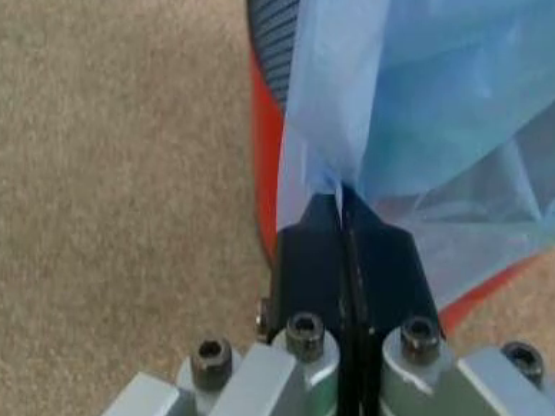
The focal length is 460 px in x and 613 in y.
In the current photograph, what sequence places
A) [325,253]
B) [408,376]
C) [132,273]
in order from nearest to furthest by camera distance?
[408,376] → [325,253] → [132,273]

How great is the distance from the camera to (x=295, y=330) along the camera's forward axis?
0.090 m

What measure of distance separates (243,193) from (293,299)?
0.854 ft

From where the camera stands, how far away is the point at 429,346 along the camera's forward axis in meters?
0.085

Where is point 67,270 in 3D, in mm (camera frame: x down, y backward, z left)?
(33, -330, 146)

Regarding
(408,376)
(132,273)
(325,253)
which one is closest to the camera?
(408,376)

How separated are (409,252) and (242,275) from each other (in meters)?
0.229

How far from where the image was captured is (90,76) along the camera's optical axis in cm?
38.8

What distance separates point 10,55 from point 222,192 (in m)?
0.198

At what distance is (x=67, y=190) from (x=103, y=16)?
0.423 feet

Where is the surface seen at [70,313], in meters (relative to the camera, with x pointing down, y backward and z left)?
(0.054, -0.318, 0.139)

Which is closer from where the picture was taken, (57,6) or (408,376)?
(408,376)

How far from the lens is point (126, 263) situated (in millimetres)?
334

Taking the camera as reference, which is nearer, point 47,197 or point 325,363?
point 325,363

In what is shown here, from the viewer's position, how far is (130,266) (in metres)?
0.333

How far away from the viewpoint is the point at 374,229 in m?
0.118

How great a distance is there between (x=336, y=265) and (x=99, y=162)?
0.970 ft

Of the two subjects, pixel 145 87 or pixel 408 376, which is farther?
pixel 145 87

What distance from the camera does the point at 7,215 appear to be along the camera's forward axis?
0.342 m

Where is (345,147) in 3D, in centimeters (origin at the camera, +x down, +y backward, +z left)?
(-1.3, -13.1, -1.9)

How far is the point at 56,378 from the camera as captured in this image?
302 millimetres

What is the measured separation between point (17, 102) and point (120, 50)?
0.085 meters

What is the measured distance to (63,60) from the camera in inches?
15.38
